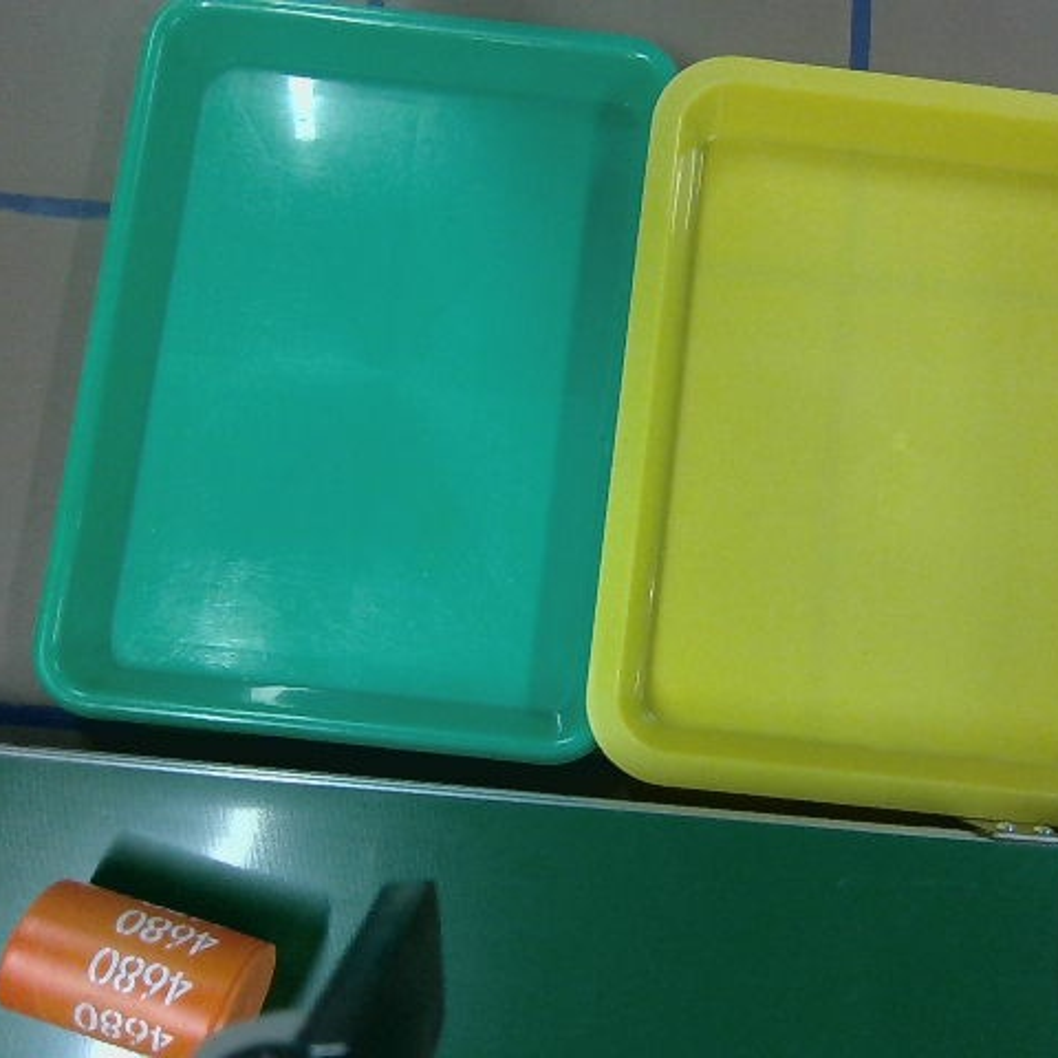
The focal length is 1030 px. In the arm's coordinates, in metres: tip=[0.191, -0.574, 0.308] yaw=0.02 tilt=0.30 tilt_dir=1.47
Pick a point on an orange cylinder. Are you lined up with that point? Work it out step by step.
Orange cylinder: at (146, 979)
Where the gripper would land: (677, 786)
Gap right in the picture ≈ -0.190 m
Gap up in the picture ≈ -0.059 m
Picture right, in the arm's axes = (cos(yaw), sin(yaw)) = (cos(0.02), sin(0.02)) = (1.000, 0.020)
Picture up, in the arm's axes = (-sin(yaw), cos(yaw)) = (-0.020, 1.000)
Move = gap right × picture right + gap up × picture up = -0.190 × (1.000, 0.020) + (-0.059) × (-0.020, 1.000) = (-0.189, -0.063) m
New position = tip + move = (0.191, -0.574) + (-0.189, -0.063) = (0.002, -0.637) m
Length of the move = √((-0.189)² + (-0.063)²) = 0.199 m
Lined up (within 0.02 m)? 0.199 ≥ 0.02, so no
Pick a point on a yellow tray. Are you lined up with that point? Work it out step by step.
Yellow tray: at (907, 519)
Where the gripper would land: (677, 786)
Gap right in the picture ≈ 0.109 m
Gap up in the picture ≈ 0.118 m
Picture right, in the arm's axes = (cos(yaw), sin(yaw)) = (cos(0.02), sin(0.02)) = (1.000, 0.020)
Picture up, in the arm's axes = (-sin(yaw), cos(yaw)) = (-0.020, 1.000)
Move = gap right × picture right + gap up × picture up = 0.109 × (1.000, 0.020) + 0.118 × (-0.020, 1.000) = (0.107, 0.120) m
New position = tip + move = (0.191, -0.574) + (0.107, 0.120) = (0.298, -0.454) m
Length of the move = √(0.107² + 0.120²) = 0.161 m
Lined up (within 0.02 m)? 0.161 ≥ 0.02, so no
